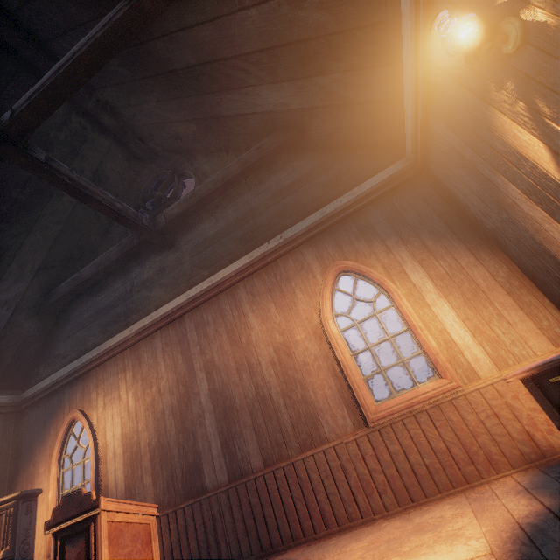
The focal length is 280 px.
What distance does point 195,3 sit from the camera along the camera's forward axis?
3682 millimetres

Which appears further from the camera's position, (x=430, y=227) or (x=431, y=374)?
(x=431, y=374)

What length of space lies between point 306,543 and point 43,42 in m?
9.31

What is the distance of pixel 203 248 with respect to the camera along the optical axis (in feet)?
19.4

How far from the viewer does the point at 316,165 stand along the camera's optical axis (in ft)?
17.7

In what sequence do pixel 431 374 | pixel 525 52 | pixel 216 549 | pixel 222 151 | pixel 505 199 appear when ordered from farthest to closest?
1. pixel 431 374
2. pixel 222 151
3. pixel 216 549
4. pixel 505 199
5. pixel 525 52

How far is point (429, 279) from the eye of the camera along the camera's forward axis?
3.84 meters

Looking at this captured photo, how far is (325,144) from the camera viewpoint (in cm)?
528

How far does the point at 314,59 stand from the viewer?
3.83m

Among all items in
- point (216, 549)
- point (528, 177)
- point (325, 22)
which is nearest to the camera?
point (528, 177)

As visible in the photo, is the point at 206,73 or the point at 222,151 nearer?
the point at 206,73

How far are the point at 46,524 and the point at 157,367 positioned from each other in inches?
113

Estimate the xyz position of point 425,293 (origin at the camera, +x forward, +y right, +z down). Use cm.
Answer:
(380, 198, 18)

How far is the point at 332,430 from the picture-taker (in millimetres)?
3703

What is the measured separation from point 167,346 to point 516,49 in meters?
5.88

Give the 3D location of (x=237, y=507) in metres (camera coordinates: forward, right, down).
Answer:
(3.83, -0.58, 3.10)

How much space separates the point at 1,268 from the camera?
5.97 metres

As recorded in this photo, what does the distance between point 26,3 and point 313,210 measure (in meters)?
5.86

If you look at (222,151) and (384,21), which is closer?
(384,21)

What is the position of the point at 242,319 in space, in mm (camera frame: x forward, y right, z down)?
(4859, -645, 691)

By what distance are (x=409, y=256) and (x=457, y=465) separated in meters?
2.57

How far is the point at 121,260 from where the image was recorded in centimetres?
618

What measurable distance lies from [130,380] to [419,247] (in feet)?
18.6
